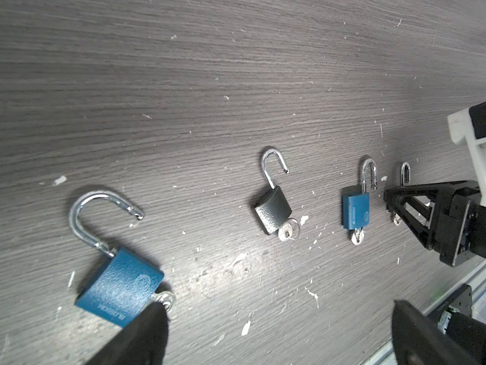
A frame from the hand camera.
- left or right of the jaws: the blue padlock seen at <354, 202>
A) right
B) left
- A
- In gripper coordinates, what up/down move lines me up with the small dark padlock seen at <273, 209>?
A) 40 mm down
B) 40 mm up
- A
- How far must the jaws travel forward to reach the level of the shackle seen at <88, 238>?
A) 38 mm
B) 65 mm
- B
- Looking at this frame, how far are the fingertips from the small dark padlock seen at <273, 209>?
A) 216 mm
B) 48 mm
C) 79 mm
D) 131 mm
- D
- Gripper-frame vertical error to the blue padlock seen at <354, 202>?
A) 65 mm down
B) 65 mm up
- A
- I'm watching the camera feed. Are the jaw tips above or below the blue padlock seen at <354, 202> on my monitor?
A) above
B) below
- B
